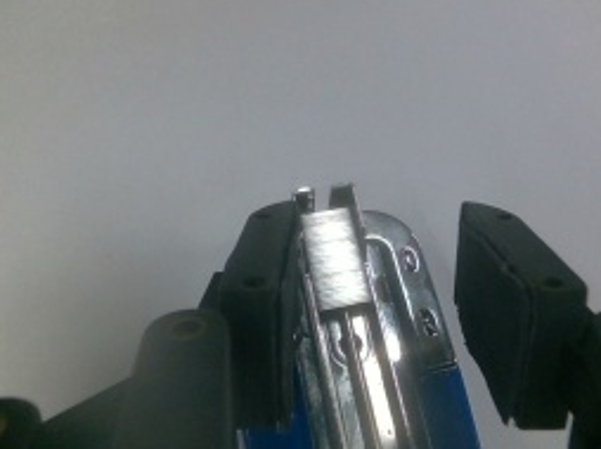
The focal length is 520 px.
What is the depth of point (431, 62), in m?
0.192
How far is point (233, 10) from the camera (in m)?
0.201
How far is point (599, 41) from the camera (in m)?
0.200
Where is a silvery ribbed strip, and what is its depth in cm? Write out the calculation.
Location: (339, 280)
Edges: (308, 264), (361, 254)
Size in the image = sqrt((361 - 308)^2 + (264 - 254)^2) = 54 px
Real size ≈ 1.1 cm
Depth = focal length * real size / size in the image = 520 * 1.1 / 54 = 10.6 cm
